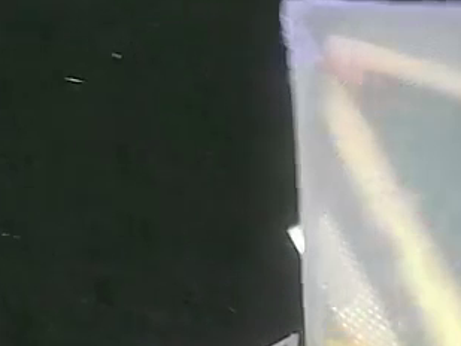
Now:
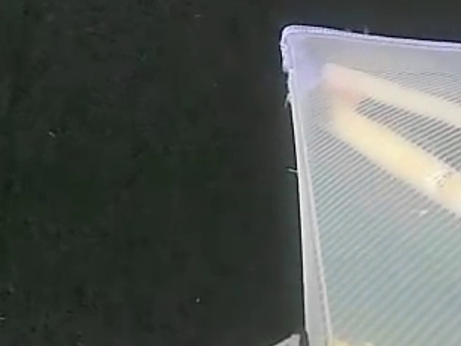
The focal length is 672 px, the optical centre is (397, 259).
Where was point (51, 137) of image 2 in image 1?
out of view
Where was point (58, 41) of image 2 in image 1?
out of view
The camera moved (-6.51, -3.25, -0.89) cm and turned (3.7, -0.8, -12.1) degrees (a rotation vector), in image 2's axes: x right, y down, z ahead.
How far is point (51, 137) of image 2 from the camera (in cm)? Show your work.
Same point in image 1: out of view, so can't triangulate
Depth ≈ 31.1 cm
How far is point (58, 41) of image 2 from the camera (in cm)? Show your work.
Same point in image 1: out of view, so can't triangulate
Depth ≈ 31.2 cm
